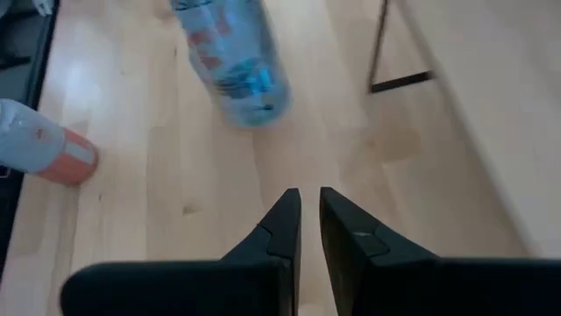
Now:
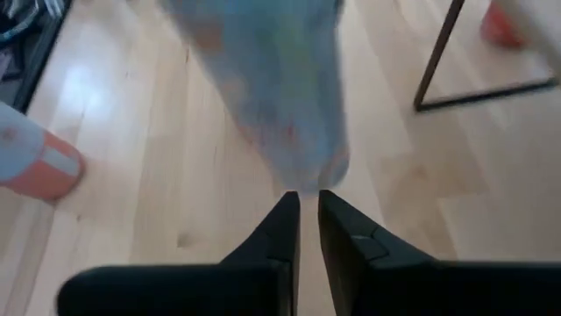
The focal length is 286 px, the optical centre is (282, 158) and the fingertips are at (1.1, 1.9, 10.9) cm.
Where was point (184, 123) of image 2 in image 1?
[177, 113]
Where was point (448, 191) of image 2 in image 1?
[390, 158]
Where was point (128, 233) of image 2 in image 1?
[142, 209]
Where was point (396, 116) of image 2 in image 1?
[353, 95]
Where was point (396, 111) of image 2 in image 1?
[353, 90]
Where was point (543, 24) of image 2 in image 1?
[427, 38]
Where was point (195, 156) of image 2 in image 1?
[190, 141]
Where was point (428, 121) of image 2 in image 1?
[379, 99]
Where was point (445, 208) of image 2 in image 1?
[388, 171]
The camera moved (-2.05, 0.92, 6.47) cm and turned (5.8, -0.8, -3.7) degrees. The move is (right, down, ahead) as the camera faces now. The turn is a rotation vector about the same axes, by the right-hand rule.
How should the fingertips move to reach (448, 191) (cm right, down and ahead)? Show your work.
In image 1: (390, 158)
Lens distortion: small
Without the rotation = (390, 158) rotated by (-5.8, 0.8, 3.7) degrees = (394, 194)
Parallax in x = 394 - 448 = -54 px
Pixels from centre = 394 - 282 = 112 px
Depth = (focal length * move right - pixels from centre * move ahead) / parallax = (286 * (-2.05) - 112 * 6.47) / (-54) = (-586.3 - 724.64) / (-54) = -1310.94 / (-54) = 24.3 cm
Right of the camera = (x - centre x) * depth / focal length = (448 - 282) * 24.3 / 286 = 14.1 cm
Down from the camera = (y - centre y) * depth / focal length = (191 - 158) * 24.3 / 286 = 2.8 cm
From the fingertips = (right, down, depth) - fingertips = (14.1, 2.8, 24.3) - (1.1, 1.9, 10.9) = (13.0, 0.9, 13.4) cm
Between the fingers? no
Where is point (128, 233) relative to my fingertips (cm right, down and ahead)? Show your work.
In image 1: (142, 209)
Lens distortion: small
Without the rotation = (142, 209) rotated by (-5.8, 0.8, 3.7) degrees = (140, 230)
Parallax in x = 140 - 128 = 12 px
Pixels from centre = 140 - 282 = -142 px
Depth = (focal length * move right - pixels from centre * move ahead) / parallax = (286 * (-2.05) - (-142) * 6.47) / 12 = (-586.3 - (-918.74)) / 12 = 332.44 / 12 = 27.7 cm
Right of the camera = (x - centre x) * depth / focal length = (128 - 282) * 27.7 / 286 = -14.9 cm
Down from the camera = (y - centre y) * depth / focal length = (233 - 158) * 27.7 / 286 = 7.3 cm
From the fingertips = (right, down, depth) - fingertips = (-14.9, 7.3, 27.7) - (1.1, 1.9, 10.9) = (-16.0, 5.4, 16.8) cm
Between the fingers? no
